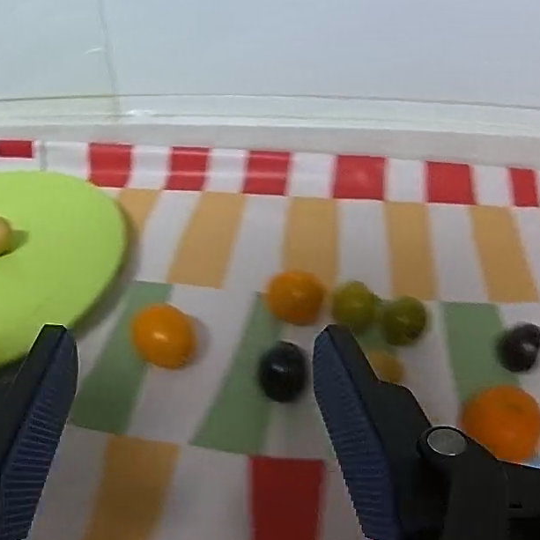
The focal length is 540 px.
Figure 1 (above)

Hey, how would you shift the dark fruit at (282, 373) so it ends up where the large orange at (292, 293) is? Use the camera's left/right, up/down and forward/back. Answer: right: 1.2 cm / up: 3.2 cm / forward: 4.5 cm
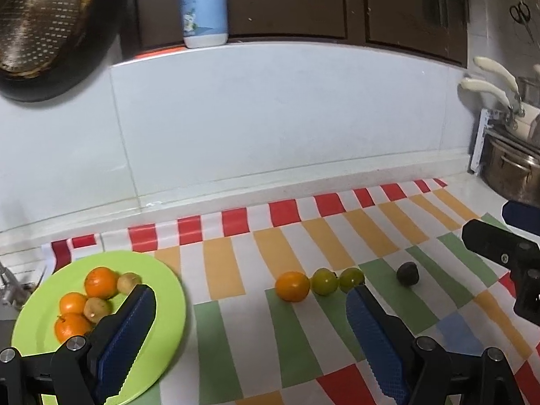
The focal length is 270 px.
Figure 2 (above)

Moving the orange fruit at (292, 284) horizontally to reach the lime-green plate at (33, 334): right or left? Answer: left
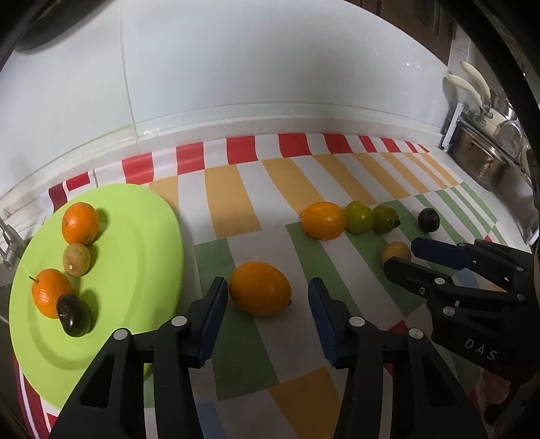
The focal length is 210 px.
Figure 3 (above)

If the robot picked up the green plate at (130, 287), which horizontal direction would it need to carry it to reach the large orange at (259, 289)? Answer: right
